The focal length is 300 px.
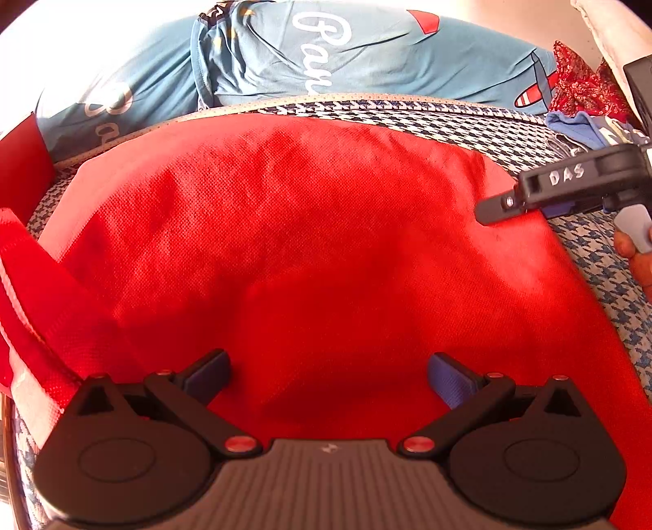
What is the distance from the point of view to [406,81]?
380 mm

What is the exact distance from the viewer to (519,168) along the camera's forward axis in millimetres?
295

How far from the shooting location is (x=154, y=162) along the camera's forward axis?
0.530 feet

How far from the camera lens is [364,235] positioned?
0.203 metres

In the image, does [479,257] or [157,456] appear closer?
[157,456]

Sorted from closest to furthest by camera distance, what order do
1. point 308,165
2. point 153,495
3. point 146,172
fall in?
point 153,495, point 146,172, point 308,165

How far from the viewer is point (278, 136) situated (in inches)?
7.48

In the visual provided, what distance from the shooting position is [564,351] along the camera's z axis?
0.153 metres

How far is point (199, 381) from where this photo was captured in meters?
0.104

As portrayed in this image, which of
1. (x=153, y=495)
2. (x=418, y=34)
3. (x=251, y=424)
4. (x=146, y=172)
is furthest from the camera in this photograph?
(x=418, y=34)

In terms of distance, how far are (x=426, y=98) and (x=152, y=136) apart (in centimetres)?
39.0

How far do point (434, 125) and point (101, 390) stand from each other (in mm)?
420

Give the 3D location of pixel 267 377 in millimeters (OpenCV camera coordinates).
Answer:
(-32, 47, 149)

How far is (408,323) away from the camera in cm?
17.2

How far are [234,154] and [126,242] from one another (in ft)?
0.291

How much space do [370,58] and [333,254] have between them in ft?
1.156

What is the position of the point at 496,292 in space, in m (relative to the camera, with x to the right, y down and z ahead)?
(0.112, 0.005, 0.183)

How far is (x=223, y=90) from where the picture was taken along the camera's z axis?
1.093 ft

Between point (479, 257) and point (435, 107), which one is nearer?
point (479, 257)

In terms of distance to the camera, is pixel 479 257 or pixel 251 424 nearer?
pixel 251 424

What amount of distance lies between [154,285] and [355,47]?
0.409m

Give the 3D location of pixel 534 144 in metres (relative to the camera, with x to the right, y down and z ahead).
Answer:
(0.312, -0.215, 0.349)

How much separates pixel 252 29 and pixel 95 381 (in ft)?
1.434
